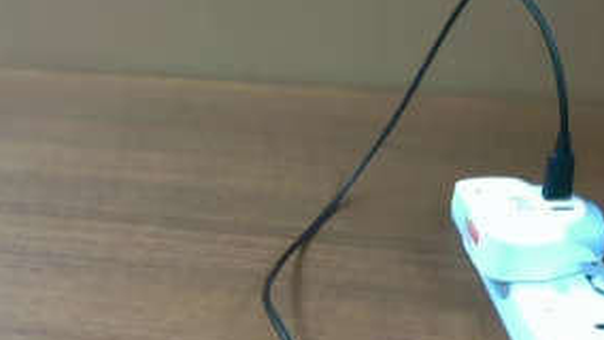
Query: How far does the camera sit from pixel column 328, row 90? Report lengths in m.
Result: 0.636 meters
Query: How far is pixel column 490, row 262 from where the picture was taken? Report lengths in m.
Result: 0.369 meters
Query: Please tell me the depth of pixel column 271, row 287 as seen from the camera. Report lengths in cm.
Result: 39.8 centimeters
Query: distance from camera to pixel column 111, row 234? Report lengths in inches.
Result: 17.2 inches
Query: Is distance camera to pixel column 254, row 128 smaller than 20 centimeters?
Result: No
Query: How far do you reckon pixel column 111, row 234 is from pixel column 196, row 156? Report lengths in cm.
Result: 10.8 centimeters
